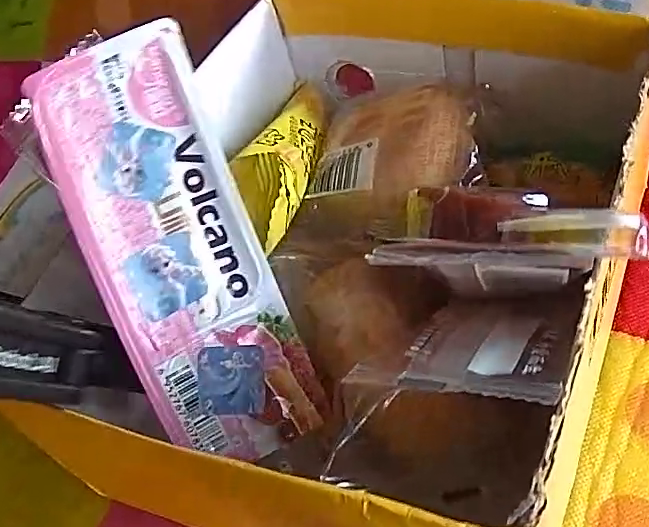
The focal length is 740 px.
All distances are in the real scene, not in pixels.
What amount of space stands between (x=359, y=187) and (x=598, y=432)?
11.1 centimetres

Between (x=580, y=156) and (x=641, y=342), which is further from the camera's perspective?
(x=580, y=156)

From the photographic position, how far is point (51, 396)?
0.613ft

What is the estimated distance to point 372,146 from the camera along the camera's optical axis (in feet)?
0.82

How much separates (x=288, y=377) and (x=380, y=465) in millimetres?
37

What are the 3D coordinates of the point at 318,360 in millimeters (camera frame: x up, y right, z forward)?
(-28, -2, 215)

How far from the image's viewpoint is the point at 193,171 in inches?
7.94

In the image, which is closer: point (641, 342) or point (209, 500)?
point (209, 500)

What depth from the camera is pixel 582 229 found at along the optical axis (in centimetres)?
16.5

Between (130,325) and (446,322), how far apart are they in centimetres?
8.5

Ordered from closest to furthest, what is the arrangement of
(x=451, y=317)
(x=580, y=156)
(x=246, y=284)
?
1. (x=451, y=317)
2. (x=246, y=284)
3. (x=580, y=156)

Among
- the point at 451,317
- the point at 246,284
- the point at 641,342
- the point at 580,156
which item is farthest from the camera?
the point at 580,156

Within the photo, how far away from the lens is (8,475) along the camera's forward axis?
269 millimetres

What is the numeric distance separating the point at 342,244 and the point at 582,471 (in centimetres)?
10.4

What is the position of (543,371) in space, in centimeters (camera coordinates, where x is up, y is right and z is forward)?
(-2.3, 4.7, 15.4)

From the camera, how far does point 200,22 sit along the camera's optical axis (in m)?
0.37

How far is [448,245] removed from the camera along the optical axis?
7.39 inches

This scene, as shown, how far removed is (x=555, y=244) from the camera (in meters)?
0.17

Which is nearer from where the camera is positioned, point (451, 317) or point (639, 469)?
point (451, 317)

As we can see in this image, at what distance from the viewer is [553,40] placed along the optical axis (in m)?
0.26

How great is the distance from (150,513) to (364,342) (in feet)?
0.35

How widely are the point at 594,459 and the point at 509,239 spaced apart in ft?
0.29

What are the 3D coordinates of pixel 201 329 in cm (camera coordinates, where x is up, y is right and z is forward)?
(-1.7, -3.4, 20.4)
